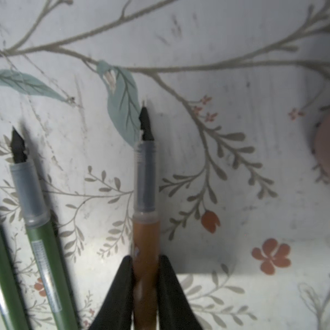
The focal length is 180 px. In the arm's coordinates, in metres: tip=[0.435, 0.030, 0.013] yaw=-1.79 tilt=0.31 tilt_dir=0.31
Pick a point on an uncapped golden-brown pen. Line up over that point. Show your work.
Uncapped golden-brown pen: at (146, 225)
Spot straight below the gripper: (148, 267)
Gap right in the picture ~ 0.001 m
Gap up in the picture ~ 0.029 m
Picture right, in the arm's axes = (cos(yaw), sin(yaw)) = (cos(-1.79), sin(-1.79)) = (-0.217, -0.976)
Picture up, in the arm's axes = (-sin(yaw), cos(yaw)) = (0.976, -0.217)
Move = gap right * picture right + gap up * picture up = 0.001 * (-0.217, -0.976) + 0.029 * (0.976, -0.217) = (0.028, -0.007) m
Goal = tip + move = (0.435, 0.030) + (0.028, -0.007) = (0.463, 0.023) m
Distance to move = sqrt(0.028**2 + (-0.007)**2) = 0.029 m
Lined up to begin with (within 0.02 m)? 0.029 >= 0.02, so no
